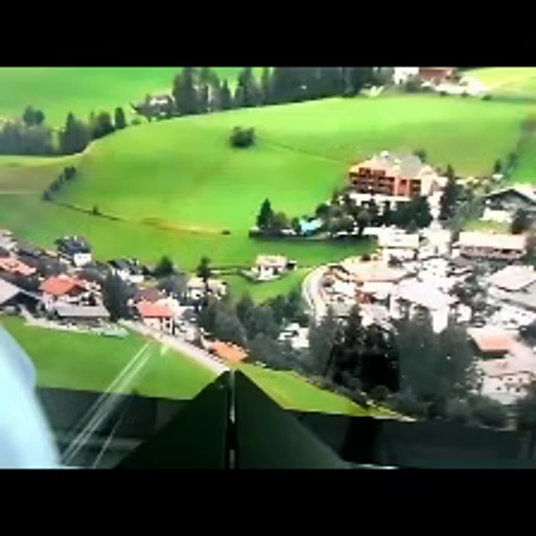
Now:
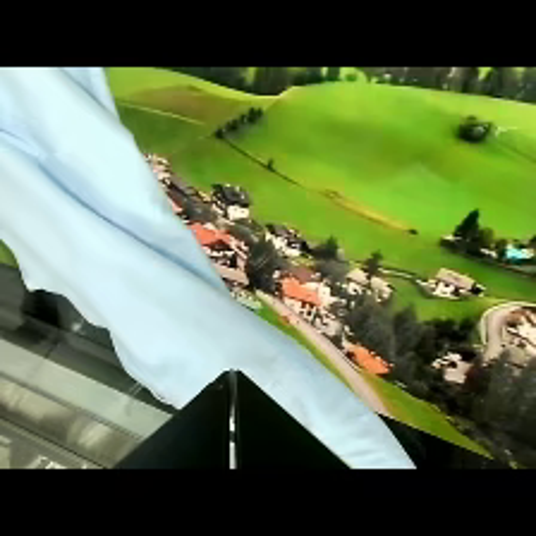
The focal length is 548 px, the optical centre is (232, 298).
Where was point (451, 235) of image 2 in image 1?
[255, 226]
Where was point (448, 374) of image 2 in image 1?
[295, 342]
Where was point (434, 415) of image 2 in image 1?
[296, 381]
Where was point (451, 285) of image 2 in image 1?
[270, 268]
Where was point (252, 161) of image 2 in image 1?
[80, 212]
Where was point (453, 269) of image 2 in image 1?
[267, 253]
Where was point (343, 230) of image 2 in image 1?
[172, 248]
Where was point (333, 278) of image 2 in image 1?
[177, 290]
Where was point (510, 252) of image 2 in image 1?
[304, 226]
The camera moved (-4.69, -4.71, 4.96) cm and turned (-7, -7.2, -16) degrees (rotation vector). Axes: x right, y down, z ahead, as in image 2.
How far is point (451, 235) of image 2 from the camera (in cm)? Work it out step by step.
In image 1: (255, 226)
Lens distortion: small
Without the rotation = (255, 226) rotated by (7, 7.2, 16) degrees = (355, 175)
Disparity in x = 355 - 451 = -96 px
Pixels from centre = 355 - 232 = 123 px
Depth = (focal length * move right - pixels from centre * move ahead) / disparity = (548 * (-4.69) - 123 * 4.96) / (-96) = (-2570.12 - 610.08) / (-96) = -3180.2 / (-96) = 33.1 cm
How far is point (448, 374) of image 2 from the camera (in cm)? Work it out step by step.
In image 1: (295, 342)
Lens distortion: small
Without the rotation = (295, 342) rotated by (7, 7.2, 16) degrees = (359, 302)
Disparity in x = 359 - 448 = -89 px
Pixels from centre = 359 - 232 = 127 px
Depth = (focal length * move right - pixels from centre * move ahead) / disparity = (548 * (-4.69) - 127 * 4.96) / (-89) = (-2570.12 - 629.92) / (-89) = -3200.04 / (-89) = 36.0 cm
